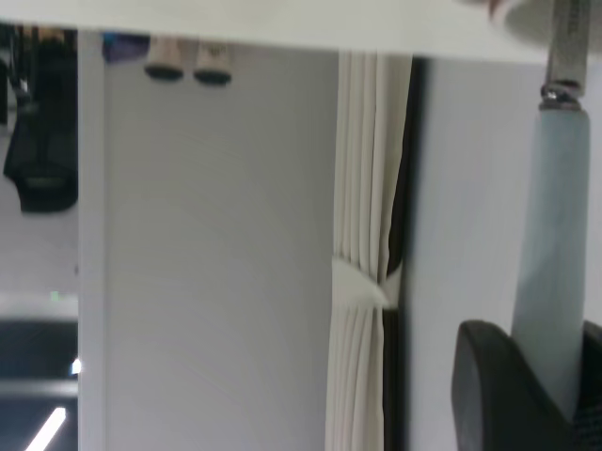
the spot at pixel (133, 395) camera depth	1134 millimetres
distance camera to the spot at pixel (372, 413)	947 millimetres
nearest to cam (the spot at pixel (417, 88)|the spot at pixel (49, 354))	The spot at pixel (417, 88)
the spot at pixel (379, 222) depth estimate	892 millimetres
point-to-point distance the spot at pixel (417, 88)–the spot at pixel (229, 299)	542 millimetres
